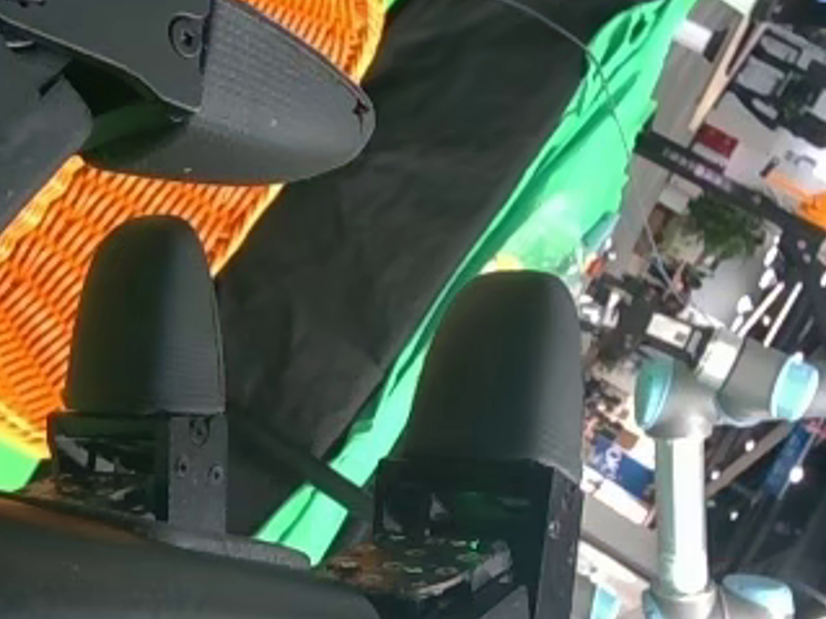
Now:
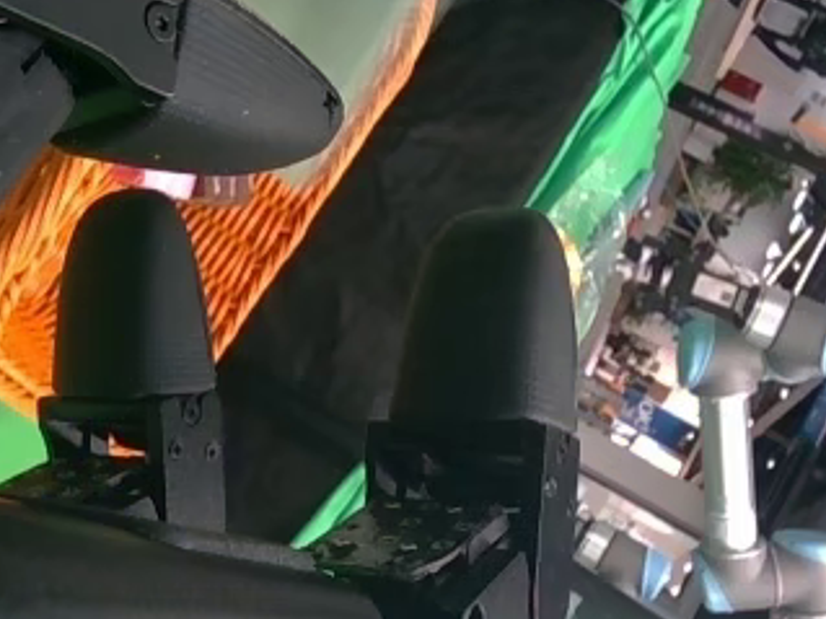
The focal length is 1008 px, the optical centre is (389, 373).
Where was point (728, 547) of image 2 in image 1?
[678, 589]
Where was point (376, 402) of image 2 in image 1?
[325, 423]
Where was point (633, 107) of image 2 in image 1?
[593, 146]
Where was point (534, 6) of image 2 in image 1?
[500, 42]
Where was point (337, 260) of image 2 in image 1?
[294, 280]
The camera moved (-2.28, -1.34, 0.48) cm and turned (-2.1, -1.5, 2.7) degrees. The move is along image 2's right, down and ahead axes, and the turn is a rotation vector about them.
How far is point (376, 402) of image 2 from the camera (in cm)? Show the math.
Same point in image 1: (325, 423)
Lens distortion: small
Without the rotation = (325, 423) rotated by (2.1, 1.5, -2.7) degrees = (353, 388)
Shift in x = 353 − 376 = -23 px
Pixels from centre = 353 − 389 = -36 px
Depth = (focal length × move right − pixels from centre × move ahead) ÷ shift = (1008 × (-2.28) − (-36) × 0.48) ÷ (-23) = (-2298.24 − (-17.28)) ÷ (-23) = -2280.96 ÷ (-23) = 99.2 cm
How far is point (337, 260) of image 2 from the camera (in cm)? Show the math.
Same point in image 1: (294, 280)
Lens distortion: small
Without the rotation = (294, 280) rotated by (2.1, 1.5, -2.7) degrees = (315, 247)
Shift in x = 315 − 337 = -22 px
Pixels from centre = 315 − 389 = -74 px
Depth = (focal length × move right − pixels from centre × move ahead) ÷ shift = (1008 × (-2.28) − (-74) × 0.48) ÷ (-22) = (-2298.24 − (-35.52)) ÷ (-22) = -2262.72 ÷ (-22) = 102.9 cm
